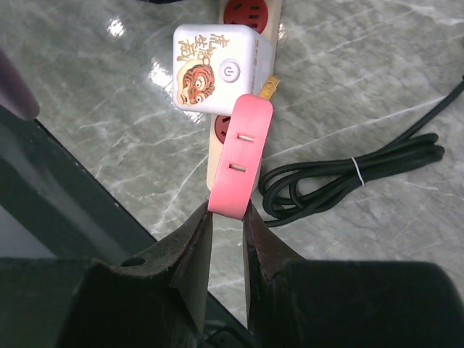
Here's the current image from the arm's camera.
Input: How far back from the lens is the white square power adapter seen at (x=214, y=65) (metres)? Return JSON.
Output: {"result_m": 0.187}
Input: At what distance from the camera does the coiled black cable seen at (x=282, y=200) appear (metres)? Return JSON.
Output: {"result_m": 0.291}
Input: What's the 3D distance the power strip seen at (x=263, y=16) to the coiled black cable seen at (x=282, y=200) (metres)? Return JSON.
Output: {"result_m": 0.168}
